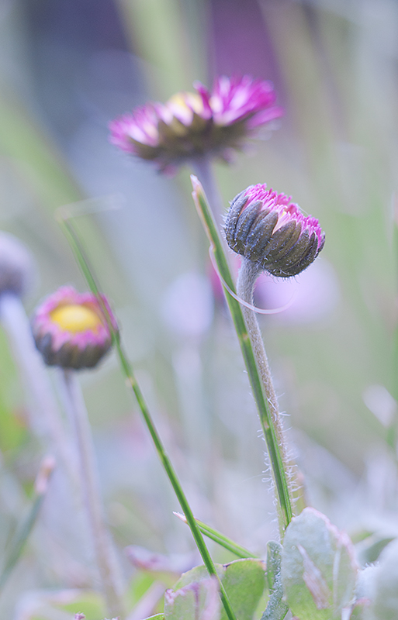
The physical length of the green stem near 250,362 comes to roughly 4 cm.
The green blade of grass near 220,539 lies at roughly 10 cm from the camera.
